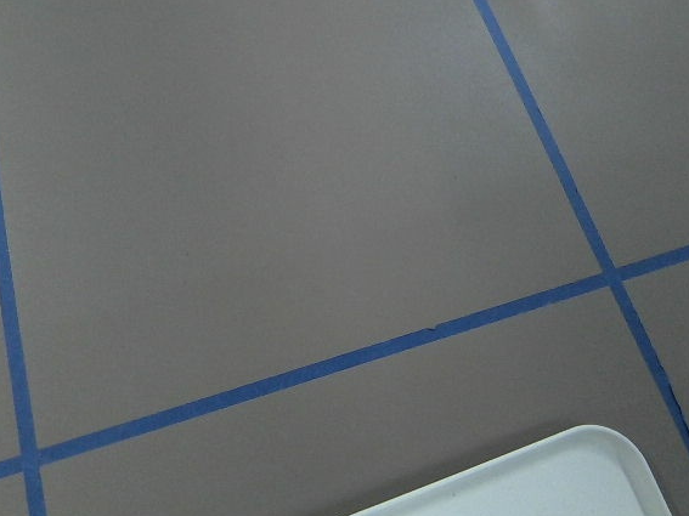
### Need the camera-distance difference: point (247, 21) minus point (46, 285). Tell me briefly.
0.069 meters more distance.

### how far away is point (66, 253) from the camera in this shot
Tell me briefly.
Its depth is about 0.391 meters.

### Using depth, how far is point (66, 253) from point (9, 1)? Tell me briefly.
I'd say 0.228 meters.

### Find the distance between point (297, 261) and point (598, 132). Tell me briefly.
Somewhere around 0.249 meters.

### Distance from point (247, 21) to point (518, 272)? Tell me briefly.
That's roughly 0.289 meters.

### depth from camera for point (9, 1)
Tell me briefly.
0.453 meters.

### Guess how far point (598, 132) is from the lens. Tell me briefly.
0.430 meters.

